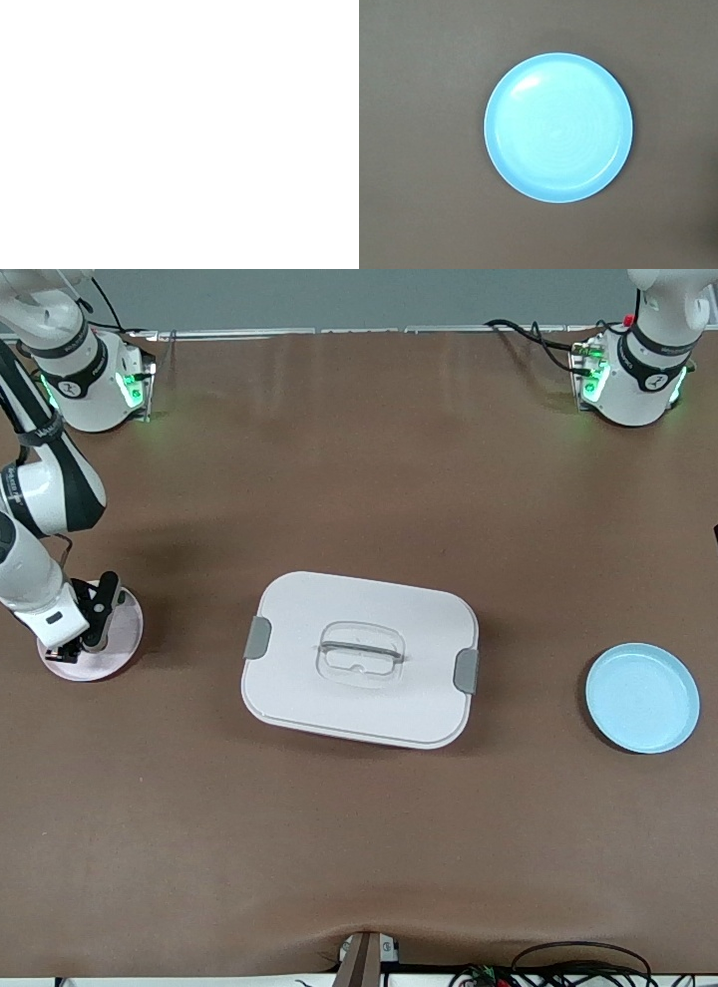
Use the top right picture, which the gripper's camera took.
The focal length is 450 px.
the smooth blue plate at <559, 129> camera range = 57.2 cm.
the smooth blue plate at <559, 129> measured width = 18.6 cm.
